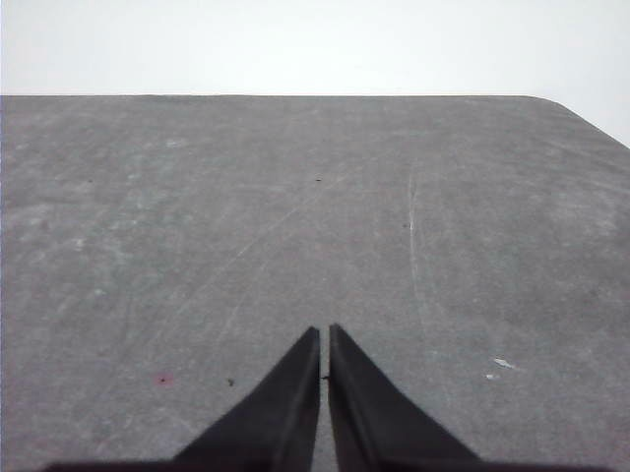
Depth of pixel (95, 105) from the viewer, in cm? 63.4 centimeters
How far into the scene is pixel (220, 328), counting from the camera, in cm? 28.0 centimeters
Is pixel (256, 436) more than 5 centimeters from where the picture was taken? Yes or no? yes
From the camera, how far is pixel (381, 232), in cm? 37.5 centimeters
